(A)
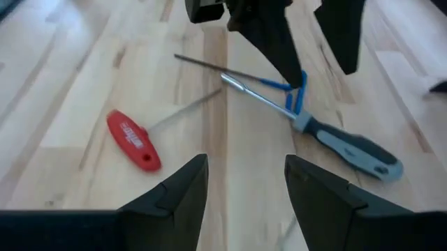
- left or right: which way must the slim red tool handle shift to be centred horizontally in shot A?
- Right.
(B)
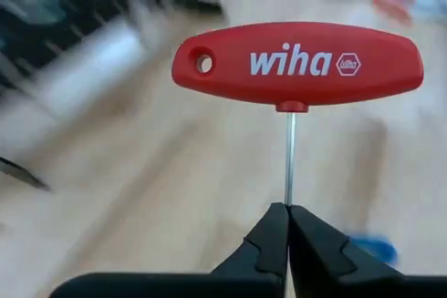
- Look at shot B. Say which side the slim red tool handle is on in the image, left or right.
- Right.
